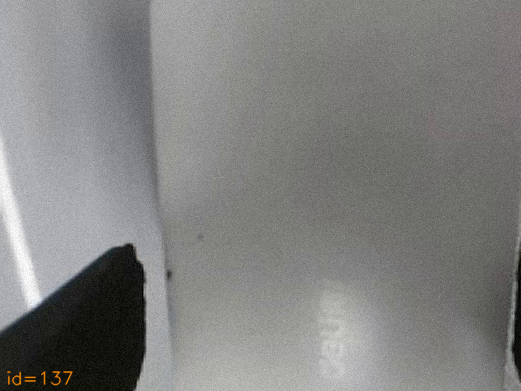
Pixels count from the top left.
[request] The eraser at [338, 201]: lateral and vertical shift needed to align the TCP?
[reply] Right: 0.002 metres and up: 0.018 metres
